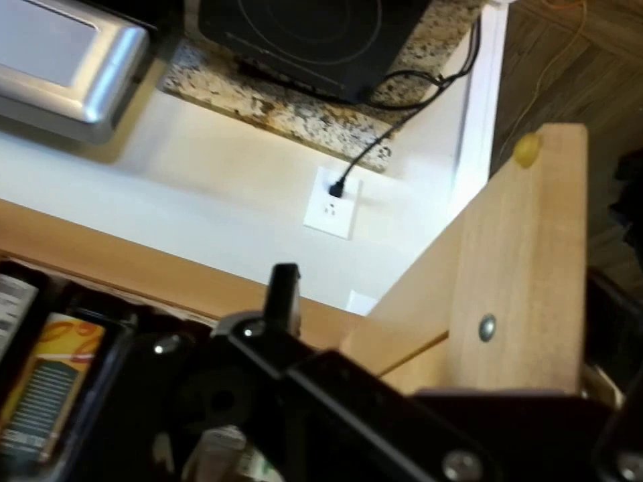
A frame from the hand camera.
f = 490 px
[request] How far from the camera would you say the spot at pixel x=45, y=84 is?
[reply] I'd estimate 65.3 centimeters.
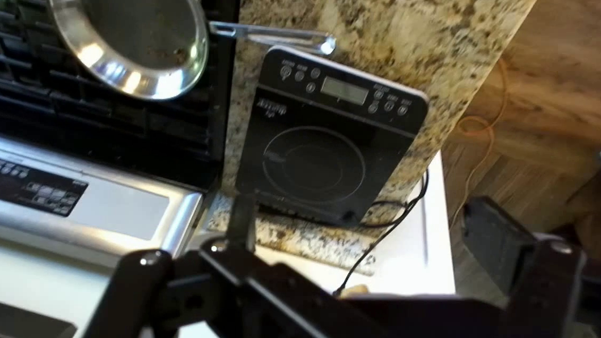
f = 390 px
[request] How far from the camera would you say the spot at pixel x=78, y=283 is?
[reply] I'd estimate 75.7 centimeters.
